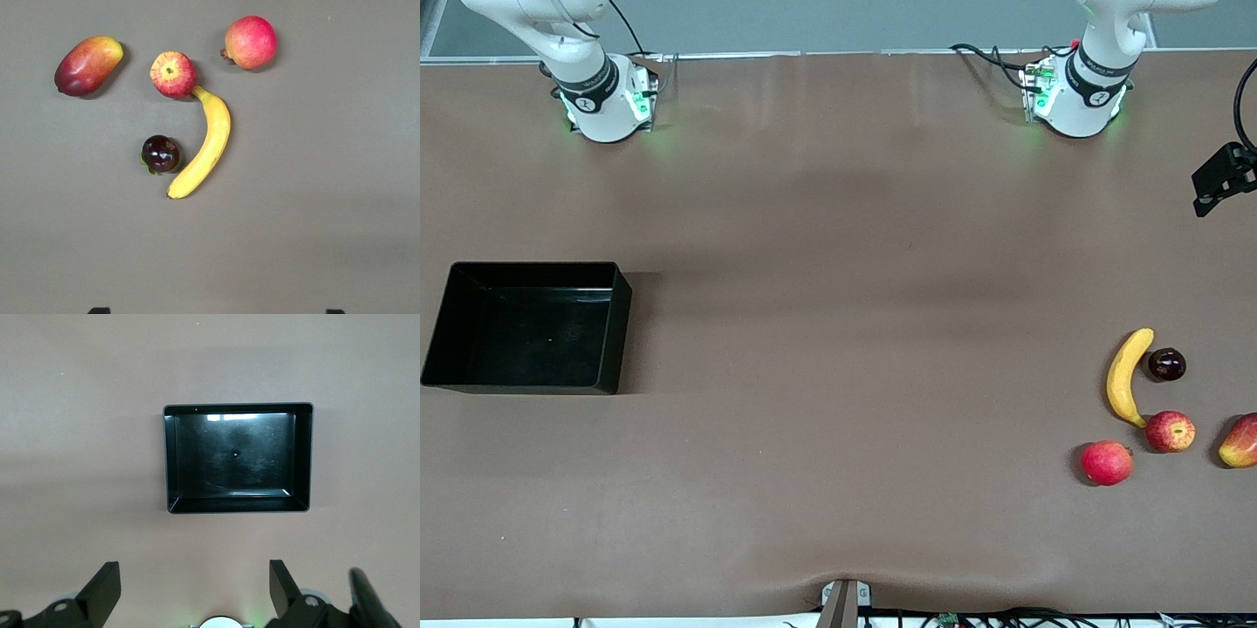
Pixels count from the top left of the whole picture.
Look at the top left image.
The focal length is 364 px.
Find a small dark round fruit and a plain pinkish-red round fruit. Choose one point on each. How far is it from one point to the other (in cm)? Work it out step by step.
Small dark round fruit: pixel (161, 154), depth ≈ 57.3 cm
Plain pinkish-red round fruit: pixel (250, 42), depth ≈ 53.0 cm
Gap in the image plane ≈ 21.1 cm
Depth gap = 57.3 - 53.0 = 4.3 cm
Distance = √(gap in the image plane² + depth gap²) = √(21.1² + 4.3²) = 21.5 cm
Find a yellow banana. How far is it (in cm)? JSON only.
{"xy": [205, 145], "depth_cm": 58.2}
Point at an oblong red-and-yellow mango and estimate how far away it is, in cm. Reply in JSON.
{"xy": [88, 64], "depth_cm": 56.0}
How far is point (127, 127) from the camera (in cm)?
62.2
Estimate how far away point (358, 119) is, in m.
0.602
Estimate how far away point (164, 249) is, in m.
0.644
